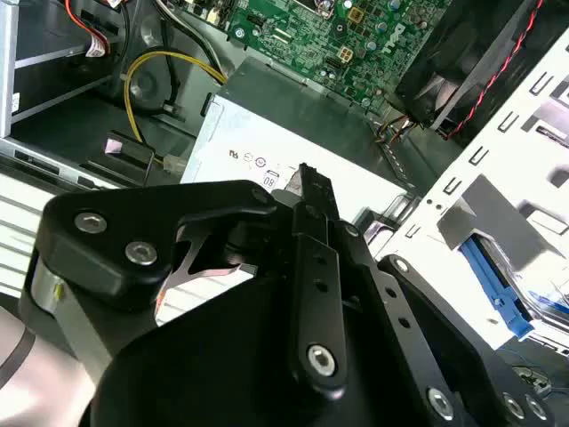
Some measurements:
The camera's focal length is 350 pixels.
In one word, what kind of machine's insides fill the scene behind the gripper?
Computer

If you measured straight from the green motherboard at <355, 35> to the point at <119, 290> with a ruler, what would you get? Give it in meters. A rough figure will do. Tell me briefly.
Around 0.30 metres.

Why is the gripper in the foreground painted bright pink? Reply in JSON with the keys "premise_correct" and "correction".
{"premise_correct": false, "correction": "The gripper in the foreground is mostly black, not bright pink."}

Could you tell me how far apart the point at <195, 217> and the point at <183, 53> really are? Give it in meters. A rough figure will do. Tell me briefly.
They're about 0.25 metres apart.

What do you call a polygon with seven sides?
A heptagon

Estimate depth: the green motherboard at <355, 35>. Give it in meters. A rough figure will do. Tell me briefly.
0.30 metres.

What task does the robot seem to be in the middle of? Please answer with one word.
Disassembly

Please report the distance between the lens and the point at <318, 88>. Give it in meters. A rough figure will do. Tell me briefly.
0.34 metres from the camera.

